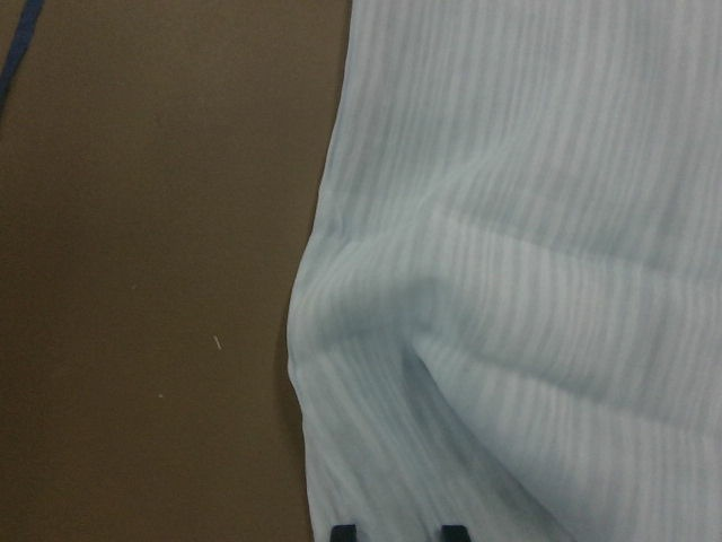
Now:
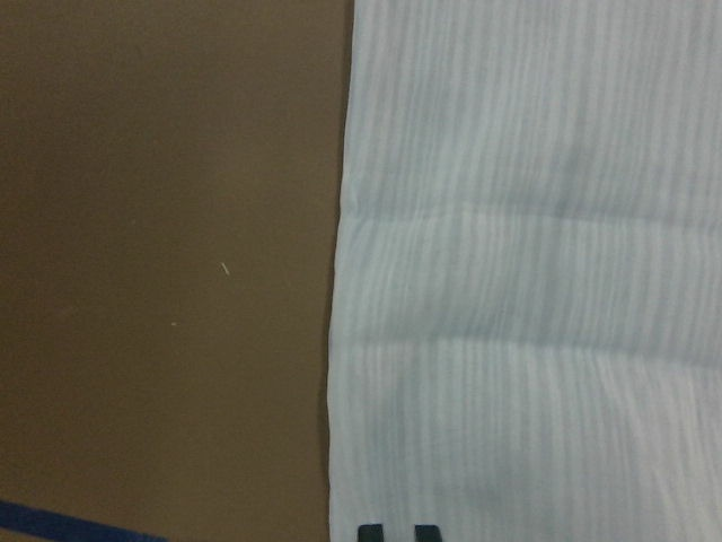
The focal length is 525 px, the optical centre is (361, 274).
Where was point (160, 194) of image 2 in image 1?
[164, 262]
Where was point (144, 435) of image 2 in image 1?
[119, 511]
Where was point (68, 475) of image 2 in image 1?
out of view
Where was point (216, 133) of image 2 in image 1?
[224, 205]
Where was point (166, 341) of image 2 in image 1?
[152, 413]
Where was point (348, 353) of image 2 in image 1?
[333, 448]
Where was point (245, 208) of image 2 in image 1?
[244, 282]
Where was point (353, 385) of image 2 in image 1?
[336, 483]
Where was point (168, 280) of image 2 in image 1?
[161, 350]
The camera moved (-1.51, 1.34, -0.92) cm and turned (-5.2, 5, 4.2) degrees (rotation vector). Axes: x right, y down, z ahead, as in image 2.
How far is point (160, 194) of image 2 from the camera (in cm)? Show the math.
Match in image 1: (164, 262)
Lens distortion: small
Corrected for the turn = (164, 262) rotated by (5.2, -5, -4.2) degrees = (107, 230)
Shift in x = 107 - 160 = -53 px
Pixels from centre = 107 - 361 = -254 px
Depth = (focal length × move right - pixels from centre × move ahead) / shift = (525 × (-1.51) - (-254) × (-0.92)) / (-53) = (-792.75 - 233.68) / (-53) = -1026.43 / (-53) = 19.4 cm
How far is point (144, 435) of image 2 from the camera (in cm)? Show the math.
Match in image 1: (119, 511)
Lens distortion: small
Corrected for the turn = (119, 511) rotated by (5.2, -5, -4.2) degrees = (88, 483)
Shift in x = 88 - 144 = -56 px
Pixels from centre = 88 - 361 = -273 px
Depth = (focal length × move right - pixels from centre × move ahead) / shift = (525 × (-1.51) - (-273) × (-0.92)) / (-56) = (-792.75 - 251.16) / (-56) = -1043.91 / (-56) = 18.6 cm
